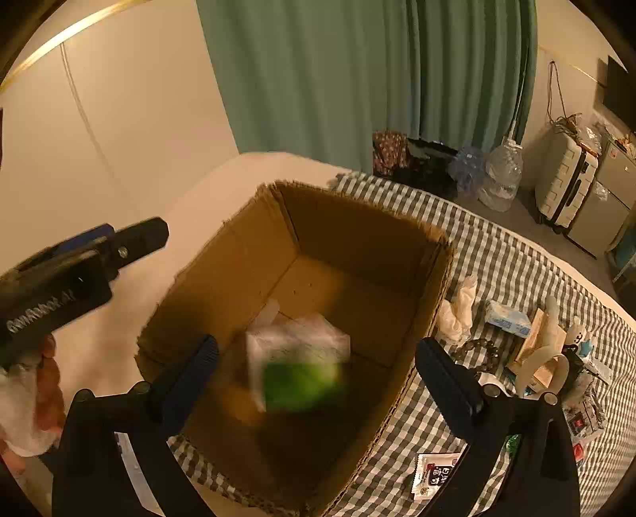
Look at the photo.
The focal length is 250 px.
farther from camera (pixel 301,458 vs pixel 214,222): pixel 214,222
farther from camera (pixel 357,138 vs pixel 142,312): pixel 357,138
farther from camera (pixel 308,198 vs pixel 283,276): pixel 283,276
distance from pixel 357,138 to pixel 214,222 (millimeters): 938
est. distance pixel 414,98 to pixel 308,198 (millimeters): 1760
